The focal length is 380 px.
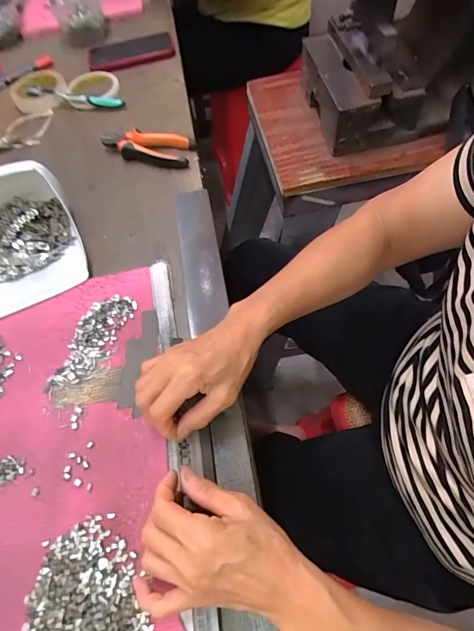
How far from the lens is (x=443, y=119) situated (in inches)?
23.05

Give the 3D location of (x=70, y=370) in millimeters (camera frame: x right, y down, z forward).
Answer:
(-183, 61, 415)

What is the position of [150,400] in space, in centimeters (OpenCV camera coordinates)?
(-7.6, 7.5, 33.1)

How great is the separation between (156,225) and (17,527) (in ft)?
1.229

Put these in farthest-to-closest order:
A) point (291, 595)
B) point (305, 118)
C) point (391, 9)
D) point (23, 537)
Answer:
point (305, 118), point (391, 9), point (23, 537), point (291, 595)

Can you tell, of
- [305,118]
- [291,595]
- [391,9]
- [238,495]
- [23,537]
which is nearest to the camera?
[291,595]

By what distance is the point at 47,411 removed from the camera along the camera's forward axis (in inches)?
15.68

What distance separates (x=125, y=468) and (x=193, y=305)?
7.53 inches

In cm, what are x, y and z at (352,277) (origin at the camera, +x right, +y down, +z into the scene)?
(12.4, -4.1, 40.4)

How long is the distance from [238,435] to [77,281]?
0.276m

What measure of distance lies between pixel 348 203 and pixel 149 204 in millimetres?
323

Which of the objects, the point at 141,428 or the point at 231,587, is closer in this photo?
the point at 231,587

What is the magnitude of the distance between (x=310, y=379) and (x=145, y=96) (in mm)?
821

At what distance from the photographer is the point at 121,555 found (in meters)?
0.328

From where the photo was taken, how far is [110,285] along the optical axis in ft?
1.537

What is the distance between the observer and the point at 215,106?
117.4cm

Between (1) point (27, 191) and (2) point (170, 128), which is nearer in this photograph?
(1) point (27, 191)

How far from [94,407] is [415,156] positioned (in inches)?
22.91

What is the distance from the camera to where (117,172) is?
0.586 meters

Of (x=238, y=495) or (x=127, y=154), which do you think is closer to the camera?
(x=238, y=495)

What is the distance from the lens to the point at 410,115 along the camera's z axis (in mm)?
564

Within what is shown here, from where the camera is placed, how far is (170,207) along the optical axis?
0.532 m

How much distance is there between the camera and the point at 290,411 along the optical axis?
3.570ft
